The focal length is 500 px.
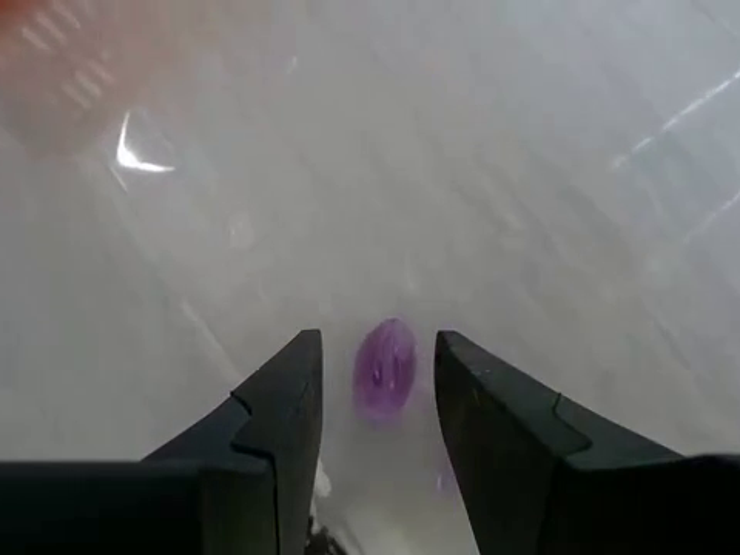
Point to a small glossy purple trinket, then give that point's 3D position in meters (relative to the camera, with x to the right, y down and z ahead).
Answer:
[386,370], at (0.004, 0.024, 0.129)

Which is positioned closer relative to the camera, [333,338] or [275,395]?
[275,395]

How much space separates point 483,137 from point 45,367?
5.54 inches

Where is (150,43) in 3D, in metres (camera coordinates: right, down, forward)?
(-0.069, -0.074, 0.153)

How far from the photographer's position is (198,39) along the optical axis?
152 millimetres

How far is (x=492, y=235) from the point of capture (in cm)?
13.2

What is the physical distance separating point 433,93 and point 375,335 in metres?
0.07

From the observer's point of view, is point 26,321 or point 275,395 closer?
point 275,395

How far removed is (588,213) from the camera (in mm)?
130

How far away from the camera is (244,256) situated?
13.9cm

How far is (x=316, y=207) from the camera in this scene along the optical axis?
0.455 ft

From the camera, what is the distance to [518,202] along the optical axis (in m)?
0.13

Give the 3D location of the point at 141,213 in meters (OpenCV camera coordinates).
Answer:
(-0.068, -0.019, 0.145)

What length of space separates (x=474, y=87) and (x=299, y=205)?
5.8cm

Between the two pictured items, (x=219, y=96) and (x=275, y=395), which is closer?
(x=275, y=395)

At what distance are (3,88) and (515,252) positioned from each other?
0.17 m

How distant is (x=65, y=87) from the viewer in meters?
0.15

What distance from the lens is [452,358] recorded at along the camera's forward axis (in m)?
0.09
